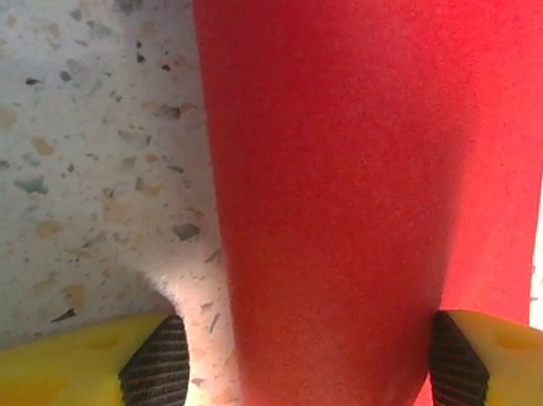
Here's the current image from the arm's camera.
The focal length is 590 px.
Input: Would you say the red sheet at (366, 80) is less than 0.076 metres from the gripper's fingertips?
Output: yes
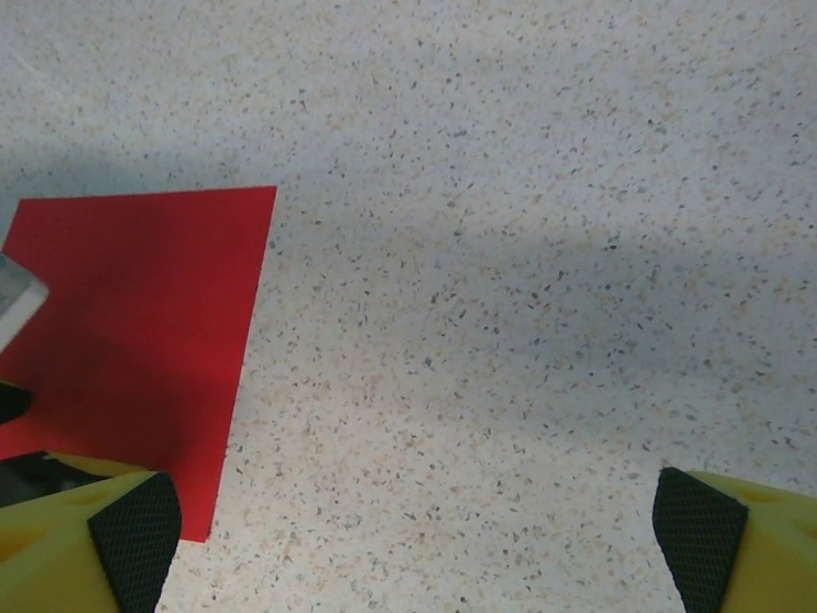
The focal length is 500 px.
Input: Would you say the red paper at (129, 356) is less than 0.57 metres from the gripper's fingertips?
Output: yes
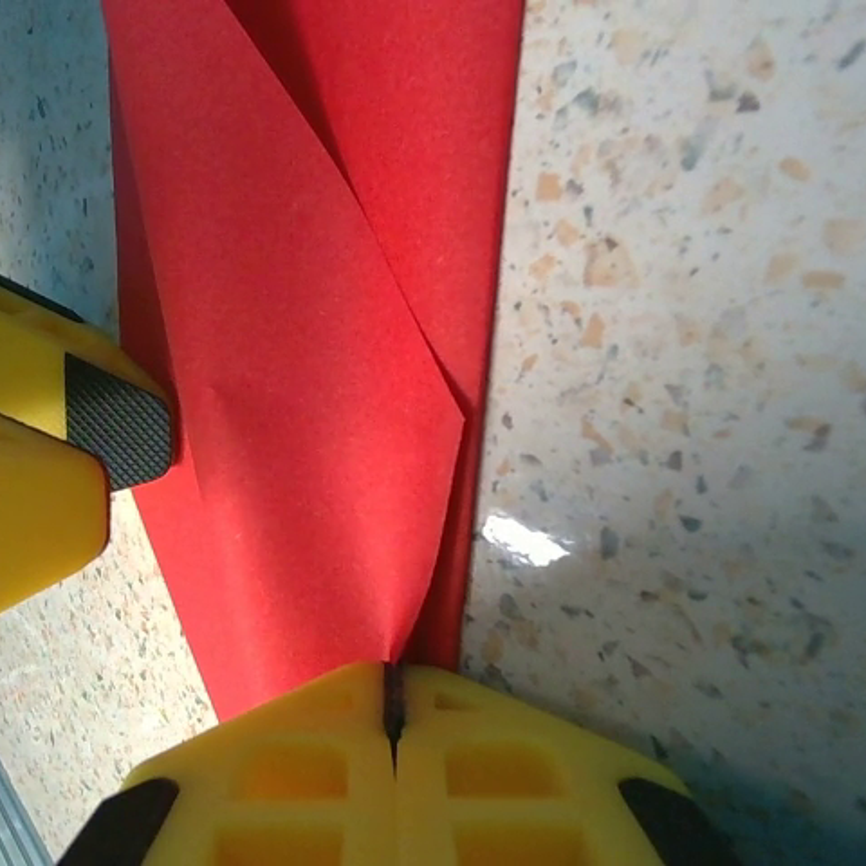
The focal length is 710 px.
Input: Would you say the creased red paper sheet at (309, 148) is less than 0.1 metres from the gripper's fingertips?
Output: yes
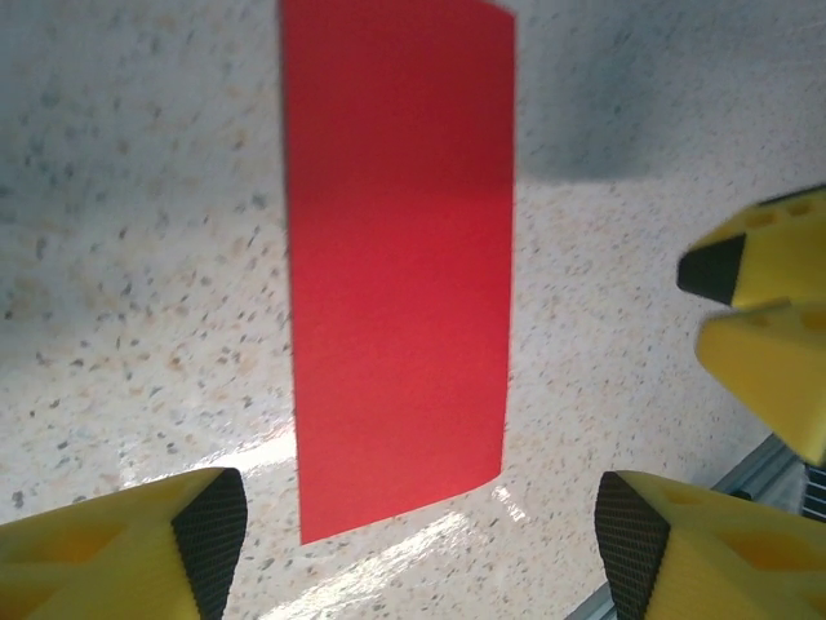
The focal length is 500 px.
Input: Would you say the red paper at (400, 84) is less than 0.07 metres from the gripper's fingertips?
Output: no
